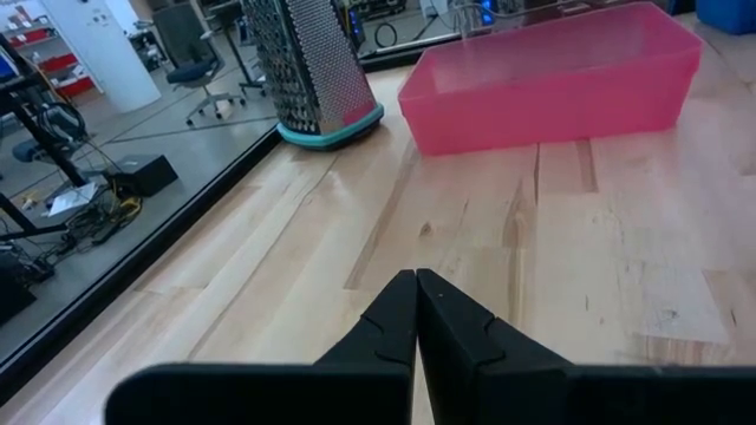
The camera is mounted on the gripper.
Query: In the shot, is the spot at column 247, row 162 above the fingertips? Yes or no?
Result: yes
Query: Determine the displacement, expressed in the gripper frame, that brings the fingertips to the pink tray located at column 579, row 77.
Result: 15.3 centimetres to the right, then 5.6 centimetres up, then 23.9 centimetres forward
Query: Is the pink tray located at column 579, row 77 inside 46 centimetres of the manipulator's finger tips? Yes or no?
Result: yes
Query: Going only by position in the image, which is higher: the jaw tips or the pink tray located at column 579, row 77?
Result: the pink tray located at column 579, row 77
